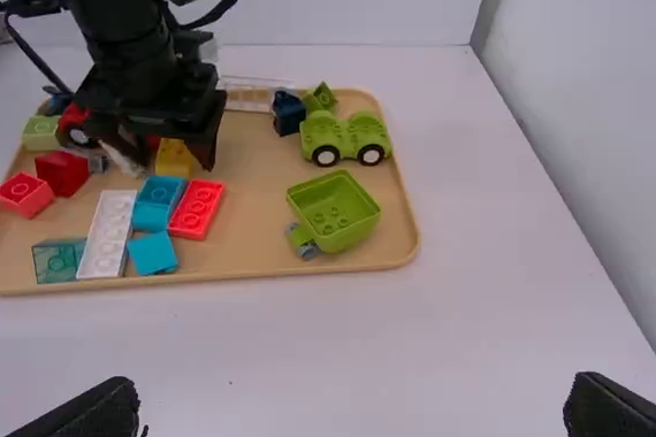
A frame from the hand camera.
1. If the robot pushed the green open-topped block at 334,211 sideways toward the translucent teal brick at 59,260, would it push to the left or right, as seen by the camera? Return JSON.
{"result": "left"}
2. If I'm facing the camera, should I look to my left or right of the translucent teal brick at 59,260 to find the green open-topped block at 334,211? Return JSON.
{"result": "left"}
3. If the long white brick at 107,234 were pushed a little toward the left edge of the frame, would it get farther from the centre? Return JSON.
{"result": "yes"}
